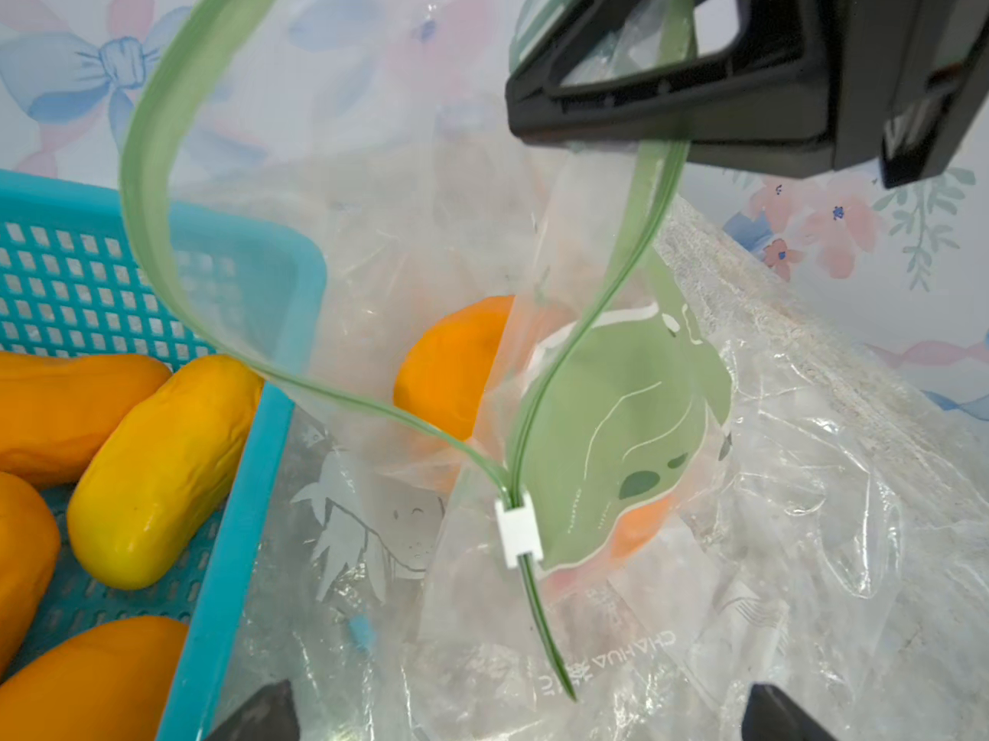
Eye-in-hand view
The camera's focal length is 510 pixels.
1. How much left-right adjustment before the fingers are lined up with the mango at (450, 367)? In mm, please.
left by 30mm
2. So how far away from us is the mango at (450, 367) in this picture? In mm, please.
214mm
